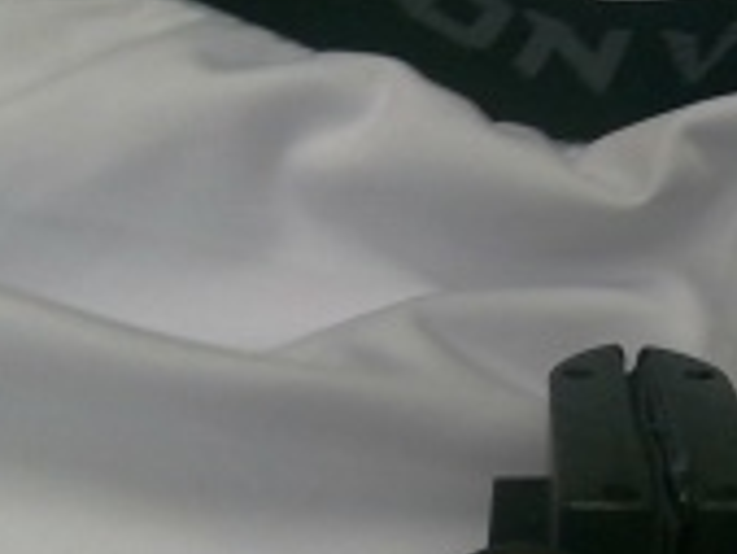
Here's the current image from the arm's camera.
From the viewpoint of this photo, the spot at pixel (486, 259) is 12.0 centimetres away.
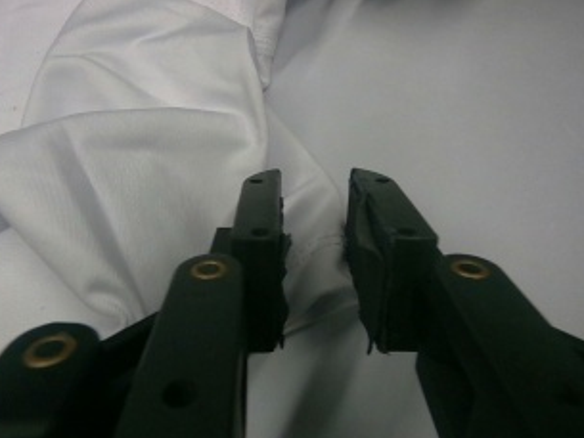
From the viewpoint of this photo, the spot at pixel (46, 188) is 9.7 centimetres away.
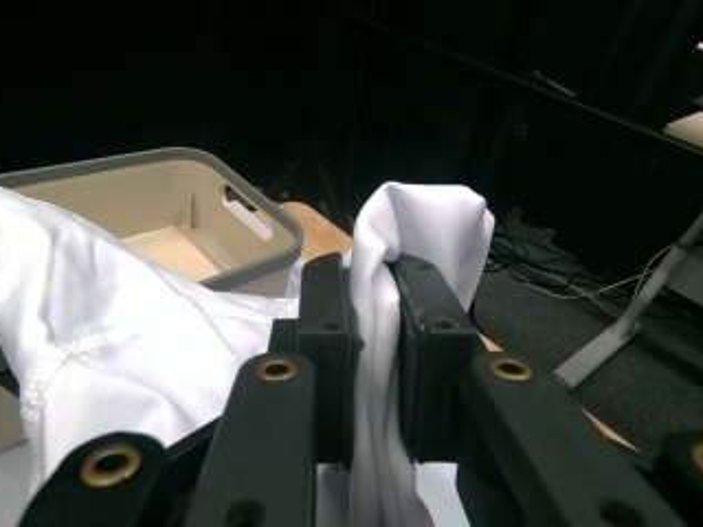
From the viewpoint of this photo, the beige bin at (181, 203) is 48.6 centimetres away.
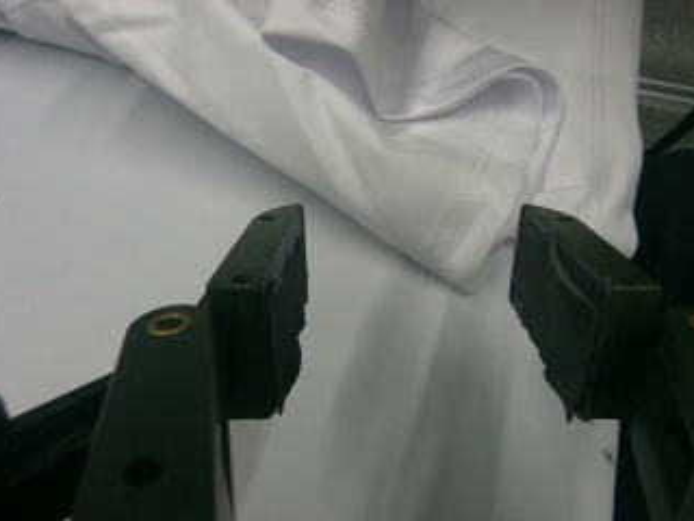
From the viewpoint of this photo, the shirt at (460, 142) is 15.0 centimetres away.
